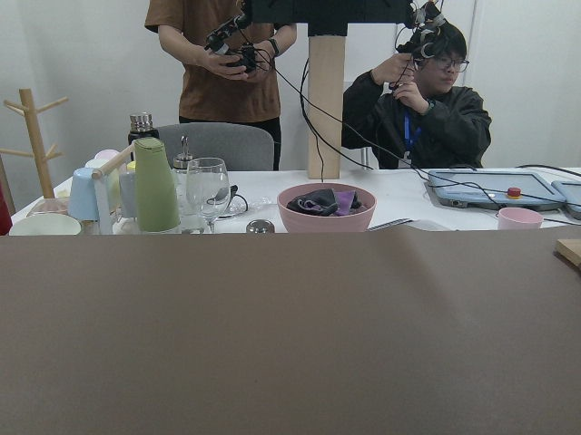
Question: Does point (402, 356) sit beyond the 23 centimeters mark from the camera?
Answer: Yes.

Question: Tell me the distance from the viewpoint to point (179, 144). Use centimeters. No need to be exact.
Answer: Approximately 136 centimeters.

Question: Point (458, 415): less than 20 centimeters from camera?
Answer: No.

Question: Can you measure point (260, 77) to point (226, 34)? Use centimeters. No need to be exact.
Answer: Approximately 24 centimeters.

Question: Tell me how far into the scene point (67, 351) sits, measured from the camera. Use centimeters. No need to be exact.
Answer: Approximately 42 centimeters.

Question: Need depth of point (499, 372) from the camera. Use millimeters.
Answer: Approximately 391 millimeters.

